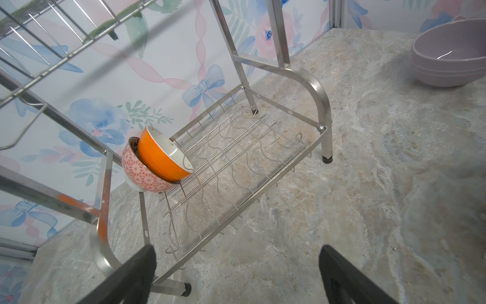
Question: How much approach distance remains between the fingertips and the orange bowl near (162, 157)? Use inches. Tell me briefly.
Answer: 7.5 inches forward.

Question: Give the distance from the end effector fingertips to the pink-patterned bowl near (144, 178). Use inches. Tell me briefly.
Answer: The pink-patterned bowl near (144, 178) is 9.7 inches away.

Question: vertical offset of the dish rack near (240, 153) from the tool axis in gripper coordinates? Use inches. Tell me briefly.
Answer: It's 3.4 inches down in the gripper's frame.

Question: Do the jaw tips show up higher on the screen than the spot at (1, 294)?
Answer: Yes.

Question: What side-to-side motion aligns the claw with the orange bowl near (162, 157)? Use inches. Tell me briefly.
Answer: Probably 4.8 inches left.

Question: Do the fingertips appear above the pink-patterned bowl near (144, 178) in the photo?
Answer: No.

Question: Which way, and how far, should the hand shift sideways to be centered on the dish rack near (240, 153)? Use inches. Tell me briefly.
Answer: Just about 0.3 inches right.

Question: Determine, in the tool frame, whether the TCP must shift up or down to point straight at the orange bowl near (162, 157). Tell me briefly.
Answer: Go down.

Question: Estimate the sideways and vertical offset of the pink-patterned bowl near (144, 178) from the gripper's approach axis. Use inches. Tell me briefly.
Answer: Shift 6.1 inches left and 2.8 inches down.

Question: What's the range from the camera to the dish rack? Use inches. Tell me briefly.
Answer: 15.6 inches.

